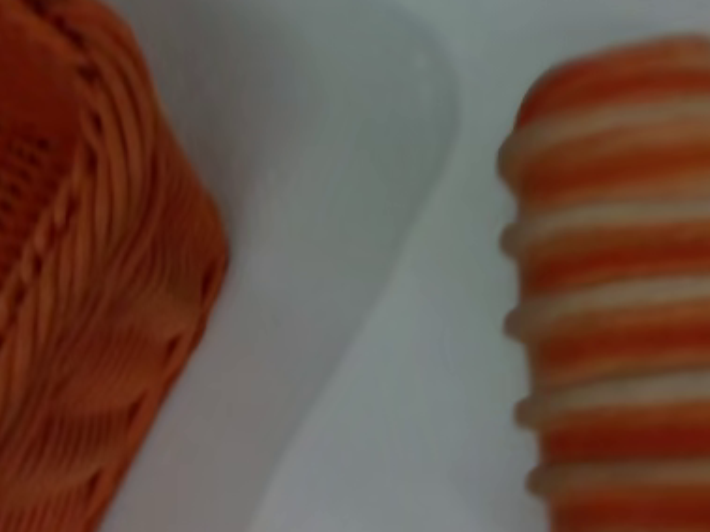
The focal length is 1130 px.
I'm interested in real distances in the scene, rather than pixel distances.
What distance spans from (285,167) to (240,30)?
0.050 meters

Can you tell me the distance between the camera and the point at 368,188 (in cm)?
32.1

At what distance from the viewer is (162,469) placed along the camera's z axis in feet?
1.104

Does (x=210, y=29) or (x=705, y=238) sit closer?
(x=705, y=238)

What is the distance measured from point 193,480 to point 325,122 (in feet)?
0.360

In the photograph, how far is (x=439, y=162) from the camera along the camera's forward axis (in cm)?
31.1

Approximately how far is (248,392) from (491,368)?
0.074m

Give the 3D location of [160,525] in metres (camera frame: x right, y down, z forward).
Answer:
(-0.056, 0.074, 0.333)

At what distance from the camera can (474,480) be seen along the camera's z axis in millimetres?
290

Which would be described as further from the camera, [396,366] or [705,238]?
[396,366]

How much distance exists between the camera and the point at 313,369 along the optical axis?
319 mm

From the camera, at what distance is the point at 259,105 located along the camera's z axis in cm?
34.4

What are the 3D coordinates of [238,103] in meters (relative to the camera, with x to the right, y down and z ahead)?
(-0.036, -0.050, 0.347)

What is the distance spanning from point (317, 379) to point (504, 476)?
0.199ft

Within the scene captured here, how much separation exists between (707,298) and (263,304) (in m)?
0.139

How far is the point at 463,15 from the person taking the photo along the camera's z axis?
1.037 feet

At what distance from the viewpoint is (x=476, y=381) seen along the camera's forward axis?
29.5cm

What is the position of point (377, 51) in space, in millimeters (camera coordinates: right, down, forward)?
(7, -63, 327)

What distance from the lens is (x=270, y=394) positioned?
0.325m
